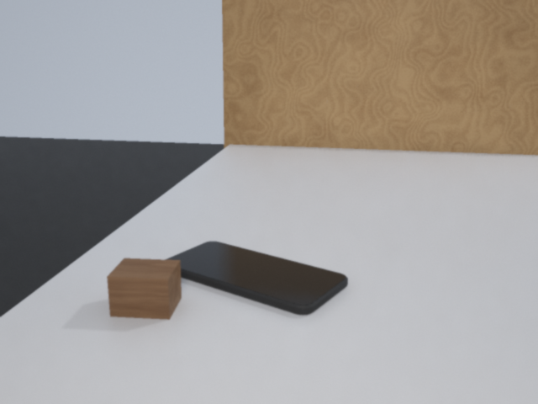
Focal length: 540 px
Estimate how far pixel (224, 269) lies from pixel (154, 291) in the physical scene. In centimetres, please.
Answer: Around 8.6 cm
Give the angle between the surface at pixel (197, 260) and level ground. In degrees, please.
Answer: Around 0 degrees
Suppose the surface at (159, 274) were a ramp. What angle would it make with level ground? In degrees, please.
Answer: Around 1 degree
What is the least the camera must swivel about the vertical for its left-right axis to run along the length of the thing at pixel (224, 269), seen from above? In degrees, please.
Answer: Around 34 degrees
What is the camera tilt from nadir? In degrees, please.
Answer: Around 74 degrees
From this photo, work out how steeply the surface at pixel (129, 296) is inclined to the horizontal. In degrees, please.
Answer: Around 90 degrees
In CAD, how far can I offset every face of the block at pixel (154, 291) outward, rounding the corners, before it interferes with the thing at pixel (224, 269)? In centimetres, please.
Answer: Around 2.7 cm
